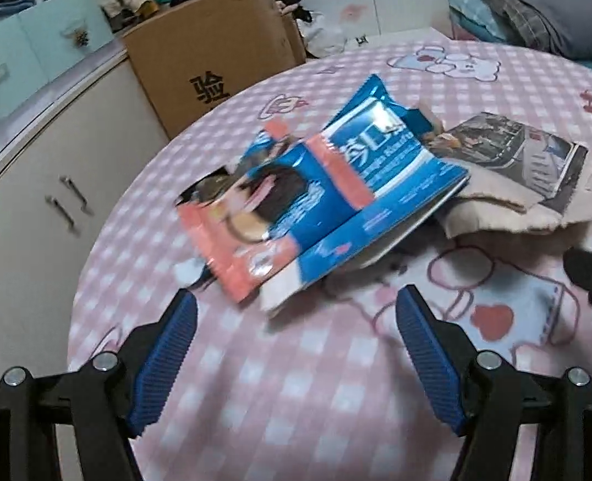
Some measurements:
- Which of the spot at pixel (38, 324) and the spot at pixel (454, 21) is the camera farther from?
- Given the spot at pixel (38, 324) and the spot at pixel (454, 21), the farther one from the lens is the spot at pixel (454, 21).
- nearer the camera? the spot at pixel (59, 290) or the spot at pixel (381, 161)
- In this photo, of the spot at pixel (59, 290) and the spot at pixel (381, 161), the one closer to the camera is the spot at pixel (381, 161).
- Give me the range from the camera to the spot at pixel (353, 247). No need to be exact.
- From where the picture was taken, the spot at pixel (353, 247) is about 152 mm away.
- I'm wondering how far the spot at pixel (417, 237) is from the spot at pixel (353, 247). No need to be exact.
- The segment joining the spot at pixel (353, 247) and the spot at pixel (417, 237) has a length of 52 mm.
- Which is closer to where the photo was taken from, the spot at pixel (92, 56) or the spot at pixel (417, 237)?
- Of the spot at pixel (417, 237) and the spot at pixel (92, 56), the one nearer the lens is the spot at pixel (417, 237).
